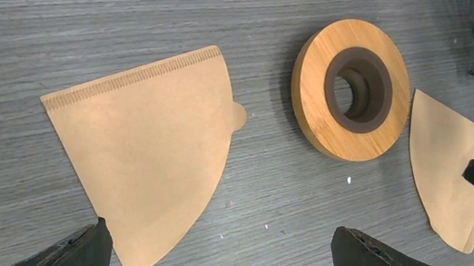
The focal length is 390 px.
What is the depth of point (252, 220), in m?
0.275
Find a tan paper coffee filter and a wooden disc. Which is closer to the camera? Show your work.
Tan paper coffee filter: at (147, 121), depth ≈ 24.1 cm
Wooden disc: at (350, 51), depth ≈ 27.3 cm
Comparison: 24.1 < 27.3
Closer to the camera: tan paper coffee filter
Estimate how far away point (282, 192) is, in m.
0.283
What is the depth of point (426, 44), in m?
0.338
